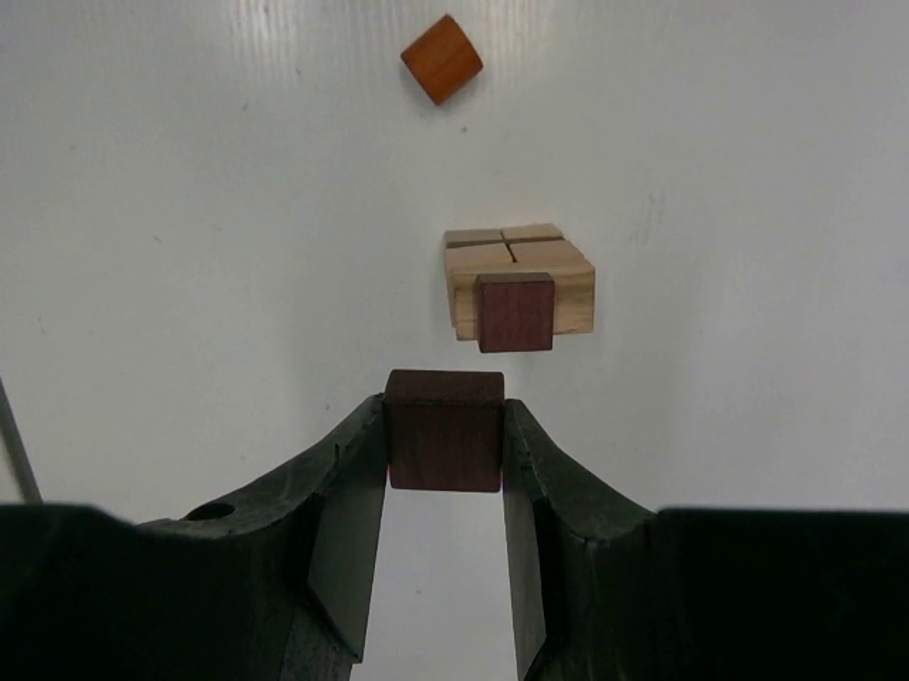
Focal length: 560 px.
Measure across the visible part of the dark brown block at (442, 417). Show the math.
True span ≈ 3.2 cm
Edges: (441, 490), (444, 373)
Span in the image = sqrt((444 - 441)^2 + (490 - 373)^2) = 117 px
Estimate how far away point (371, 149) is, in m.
0.294
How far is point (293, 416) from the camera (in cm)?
35.2
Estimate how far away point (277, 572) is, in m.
0.063
